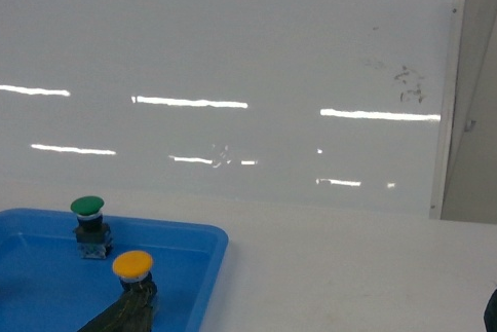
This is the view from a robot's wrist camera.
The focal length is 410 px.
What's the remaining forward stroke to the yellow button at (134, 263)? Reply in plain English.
Projected onto the approach axis, the distance from the fingertips to the yellow button at (134, 263) comes to 24.7 centimeters.

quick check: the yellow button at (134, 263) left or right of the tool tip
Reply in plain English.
In this image, the yellow button at (134, 263) sits on the gripper's left.

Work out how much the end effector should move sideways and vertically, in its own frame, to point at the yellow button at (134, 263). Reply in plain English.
The sideways and vertical offset from the gripper's axis to the yellow button at (134, 263) is 15.7 centimeters to the left and 17.9 centimeters down.

